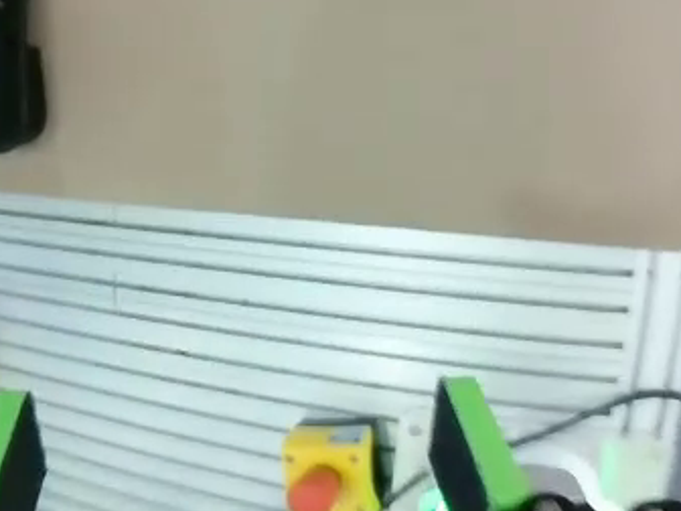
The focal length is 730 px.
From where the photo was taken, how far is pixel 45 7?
49.7 centimetres

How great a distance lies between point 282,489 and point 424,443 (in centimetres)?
15.9

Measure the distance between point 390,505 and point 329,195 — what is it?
12.49 inches

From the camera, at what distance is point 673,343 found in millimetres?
560

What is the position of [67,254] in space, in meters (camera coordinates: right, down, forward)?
(-0.273, 0.001, 0.704)

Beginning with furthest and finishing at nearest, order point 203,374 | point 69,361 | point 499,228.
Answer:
point 69,361, point 203,374, point 499,228

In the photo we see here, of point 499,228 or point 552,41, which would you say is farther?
point 499,228

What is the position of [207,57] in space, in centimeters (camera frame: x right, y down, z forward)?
(-8.7, -13.2, 47.2)

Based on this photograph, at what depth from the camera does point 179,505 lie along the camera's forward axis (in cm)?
73.6

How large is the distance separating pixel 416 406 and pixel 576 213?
0.264 meters

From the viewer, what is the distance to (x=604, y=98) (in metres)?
0.412

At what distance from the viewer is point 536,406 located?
1.976 ft

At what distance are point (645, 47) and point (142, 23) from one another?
1.090 ft

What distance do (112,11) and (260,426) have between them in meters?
0.402

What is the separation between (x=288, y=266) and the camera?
2.097ft

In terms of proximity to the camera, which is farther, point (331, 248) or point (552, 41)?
point (331, 248)

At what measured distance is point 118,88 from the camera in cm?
49.5

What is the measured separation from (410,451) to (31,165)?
0.399 m

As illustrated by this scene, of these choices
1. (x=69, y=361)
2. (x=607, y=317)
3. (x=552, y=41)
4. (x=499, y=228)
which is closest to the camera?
(x=552, y=41)

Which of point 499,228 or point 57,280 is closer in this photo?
point 499,228

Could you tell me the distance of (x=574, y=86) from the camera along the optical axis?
41.5cm

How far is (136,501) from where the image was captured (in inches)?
29.58

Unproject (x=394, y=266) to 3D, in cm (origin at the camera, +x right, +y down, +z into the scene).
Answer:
(4.5, 1.0, 61.2)
